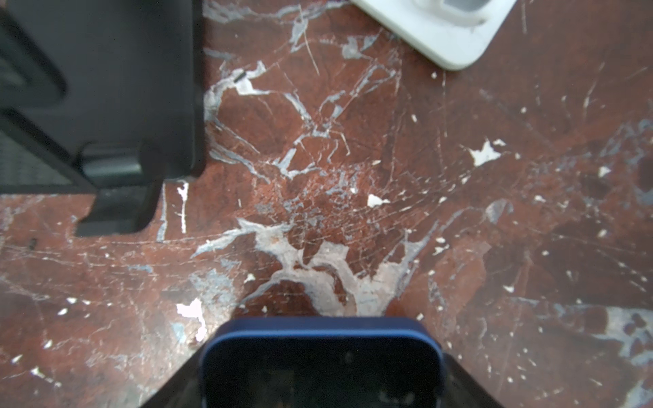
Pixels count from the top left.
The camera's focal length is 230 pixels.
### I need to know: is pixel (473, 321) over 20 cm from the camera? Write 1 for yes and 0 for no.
0

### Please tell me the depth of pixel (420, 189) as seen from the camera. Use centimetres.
9.8 cm

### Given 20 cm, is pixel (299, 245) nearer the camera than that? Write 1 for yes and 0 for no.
1

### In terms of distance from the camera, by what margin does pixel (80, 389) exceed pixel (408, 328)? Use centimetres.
2.1 cm

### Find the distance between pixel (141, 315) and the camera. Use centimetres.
9.8 cm

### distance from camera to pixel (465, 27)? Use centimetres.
8.7 cm

